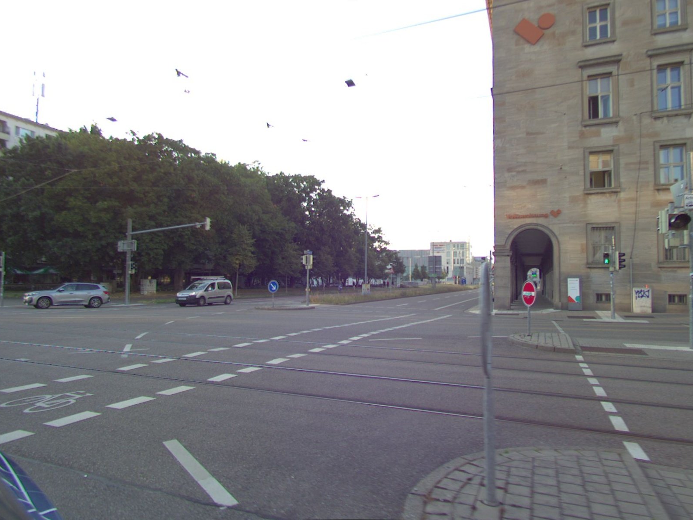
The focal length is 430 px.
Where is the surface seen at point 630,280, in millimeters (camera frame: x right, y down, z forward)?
(15344, 1072, 22978)

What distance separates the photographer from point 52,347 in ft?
33.9

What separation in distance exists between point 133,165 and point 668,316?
40.5 meters

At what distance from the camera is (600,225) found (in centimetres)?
2365

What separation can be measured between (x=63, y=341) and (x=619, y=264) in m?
25.2

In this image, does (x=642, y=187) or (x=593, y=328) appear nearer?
(x=593, y=328)

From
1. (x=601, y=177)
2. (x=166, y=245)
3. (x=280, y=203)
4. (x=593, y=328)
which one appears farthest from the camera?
(x=280, y=203)

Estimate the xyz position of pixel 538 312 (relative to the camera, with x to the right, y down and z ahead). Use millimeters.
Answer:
(10783, 2853, 24038)

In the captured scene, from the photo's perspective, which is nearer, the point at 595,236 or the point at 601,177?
the point at 595,236

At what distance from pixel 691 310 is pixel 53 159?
45.5 m

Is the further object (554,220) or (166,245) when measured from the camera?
(166,245)

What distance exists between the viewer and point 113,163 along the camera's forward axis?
36918mm

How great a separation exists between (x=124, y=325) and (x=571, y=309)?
21960mm

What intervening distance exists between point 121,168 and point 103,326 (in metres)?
28.9

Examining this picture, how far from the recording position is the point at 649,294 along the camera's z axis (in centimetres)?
2239

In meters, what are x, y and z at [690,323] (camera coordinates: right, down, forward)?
(15.12, 2.74, 18.69)

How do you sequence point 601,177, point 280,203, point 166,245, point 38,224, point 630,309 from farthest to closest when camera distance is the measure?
point 280,203 > point 166,245 > point 38,224 > point 601,177 > point 630,309

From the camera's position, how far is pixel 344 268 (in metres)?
71.7

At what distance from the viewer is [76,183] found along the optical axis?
3615cm

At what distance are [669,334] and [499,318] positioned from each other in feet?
28.0

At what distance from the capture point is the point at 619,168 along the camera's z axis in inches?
922

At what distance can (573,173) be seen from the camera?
2435 centimetres

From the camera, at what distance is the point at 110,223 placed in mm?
37663
